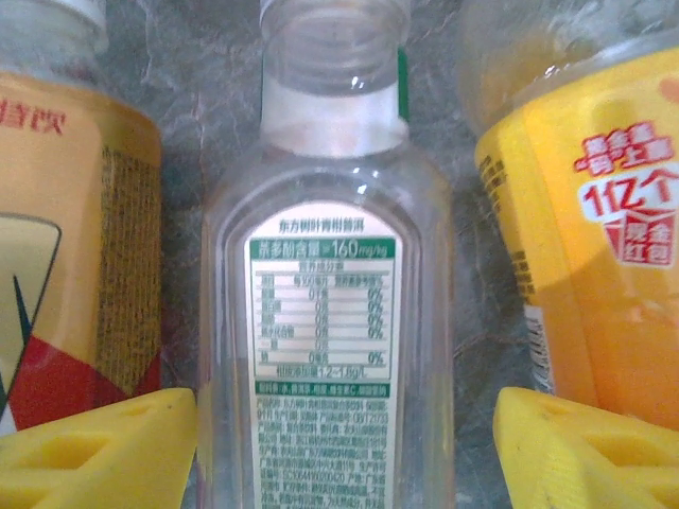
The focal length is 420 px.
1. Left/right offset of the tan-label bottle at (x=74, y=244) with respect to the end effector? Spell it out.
Six centimetres to the left
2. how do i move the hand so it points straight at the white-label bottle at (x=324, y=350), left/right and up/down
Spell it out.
Zero centimetres to the left / two centimetres up
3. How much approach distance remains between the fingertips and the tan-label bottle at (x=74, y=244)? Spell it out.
Two centimetres
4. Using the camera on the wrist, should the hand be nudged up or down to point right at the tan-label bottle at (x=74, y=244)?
Up
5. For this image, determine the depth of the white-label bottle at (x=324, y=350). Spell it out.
Eight centimetres
